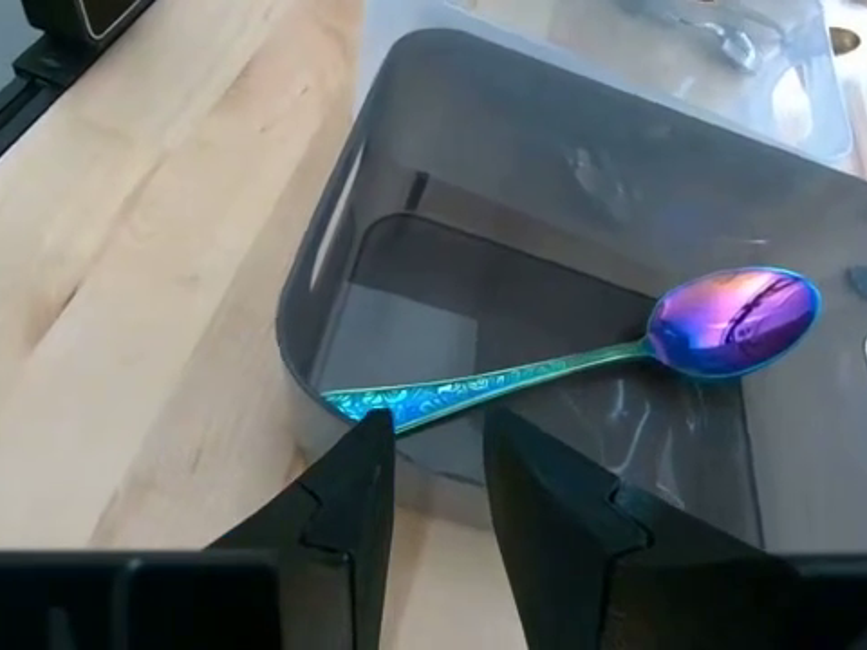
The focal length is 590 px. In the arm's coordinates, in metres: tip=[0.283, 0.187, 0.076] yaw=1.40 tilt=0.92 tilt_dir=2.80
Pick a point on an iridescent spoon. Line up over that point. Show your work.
Iridescent spoon: at (734, 316)
Going straight down, the gripper lands at: (361, 532)
Offset right in the picture ≈ 0.132 m
Offset up in the picture ≈ 0.076 m
Picture right, in the arm's axes = (cos(yaw), sin(yaw)) = (cos(1.40), sin(1.40)) = (0.170, 0.985)
Picture up, in the arm's axes = (-sin(yaw), cos(yaw)) = (-0.985, 0.170)
Move = offset right × picture right + offset up × picture up = 0.132 × (0.170, 0.985) + 0.076 × (-0.985, 0.170) = (-0.052, 0.143) m
Goal = tip + move = (0.283, 0.187) + (-0.052, 0.143) = (0.231, 0.330) m
Distance to move = √((-0.052)² + 0.143²) = 0.152 m
Lined up to begin with (within 0.02 m)? 0.152 ≥ 0.02, so no
